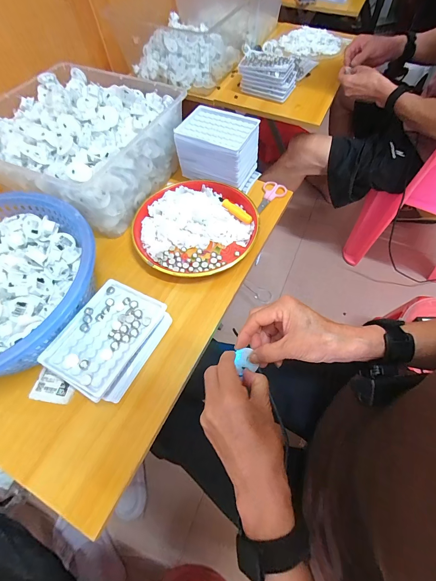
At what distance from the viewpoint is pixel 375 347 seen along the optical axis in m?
0.289

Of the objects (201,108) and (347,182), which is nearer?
(201,108)

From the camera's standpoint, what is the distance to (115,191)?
0.466 metres

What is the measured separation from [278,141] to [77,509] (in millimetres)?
1355

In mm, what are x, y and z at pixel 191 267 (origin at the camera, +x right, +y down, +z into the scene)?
(-40, -44, 475)

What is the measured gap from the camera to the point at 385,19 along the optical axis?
1.765 meters

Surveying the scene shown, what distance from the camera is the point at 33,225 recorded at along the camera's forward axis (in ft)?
1.459

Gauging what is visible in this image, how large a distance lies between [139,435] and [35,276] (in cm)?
26.9

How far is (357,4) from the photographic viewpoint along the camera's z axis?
1.181 metres

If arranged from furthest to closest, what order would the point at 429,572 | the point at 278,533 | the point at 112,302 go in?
the point at 112,302 > the point at 278,533 > the point at 429,572

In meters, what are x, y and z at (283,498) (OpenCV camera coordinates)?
(0.057, 0.169, 0.240)

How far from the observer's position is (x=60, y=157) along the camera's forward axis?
44.5 cm

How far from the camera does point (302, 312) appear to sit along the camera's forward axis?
301 millimetres

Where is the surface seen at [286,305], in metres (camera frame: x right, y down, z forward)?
(0.079, 0.014, 0.305)

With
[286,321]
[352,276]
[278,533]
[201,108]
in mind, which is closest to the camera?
[278,533]

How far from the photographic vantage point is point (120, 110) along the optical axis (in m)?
0.481

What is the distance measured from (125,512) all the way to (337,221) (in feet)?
3.796

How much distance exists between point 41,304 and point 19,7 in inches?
25.59

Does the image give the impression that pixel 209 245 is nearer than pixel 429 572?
No

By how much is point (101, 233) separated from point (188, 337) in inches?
9.98

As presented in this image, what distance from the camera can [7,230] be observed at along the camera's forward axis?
44.0 cm

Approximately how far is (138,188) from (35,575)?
2.235ft

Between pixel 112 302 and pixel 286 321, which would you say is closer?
pixel 286 321
